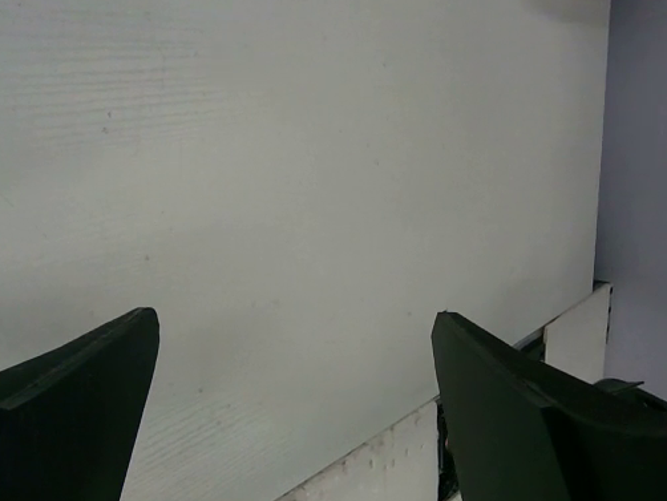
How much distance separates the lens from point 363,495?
0.425 metres

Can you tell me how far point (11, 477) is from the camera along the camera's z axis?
76mm

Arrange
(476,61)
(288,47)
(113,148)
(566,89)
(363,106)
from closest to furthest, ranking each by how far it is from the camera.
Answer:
(113,148)
(288,47)
(363,106)
(476,61)
(566,89)

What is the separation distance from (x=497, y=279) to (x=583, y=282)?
0.220 m

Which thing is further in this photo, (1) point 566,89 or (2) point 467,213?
(1) point 566,89

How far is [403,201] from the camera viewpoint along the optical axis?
405 mm

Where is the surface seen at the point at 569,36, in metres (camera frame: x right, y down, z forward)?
(0.244, -0.221, 0.549)

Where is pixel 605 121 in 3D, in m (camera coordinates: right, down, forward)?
(0.350, -0.166, 0.683)

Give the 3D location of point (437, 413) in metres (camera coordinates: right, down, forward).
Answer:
(0.097, 0.152, 0.483)

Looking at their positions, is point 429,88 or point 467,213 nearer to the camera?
point 429,88

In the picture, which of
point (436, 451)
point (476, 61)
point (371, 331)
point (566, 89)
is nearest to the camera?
point (371, 331)

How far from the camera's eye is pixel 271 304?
0.331m

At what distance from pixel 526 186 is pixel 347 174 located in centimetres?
25.5

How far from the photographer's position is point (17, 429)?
0.078 meters

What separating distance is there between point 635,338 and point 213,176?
66.4 cm

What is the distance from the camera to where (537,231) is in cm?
56.5

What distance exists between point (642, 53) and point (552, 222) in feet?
0.803

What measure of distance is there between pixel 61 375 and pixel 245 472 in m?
0.272

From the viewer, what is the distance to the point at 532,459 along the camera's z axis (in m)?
0.082

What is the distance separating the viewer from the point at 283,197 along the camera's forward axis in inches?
12.81

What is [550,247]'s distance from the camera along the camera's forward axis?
593 mm

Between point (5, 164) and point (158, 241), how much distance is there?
8.0 cm

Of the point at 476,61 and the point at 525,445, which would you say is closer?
the point at 525,445
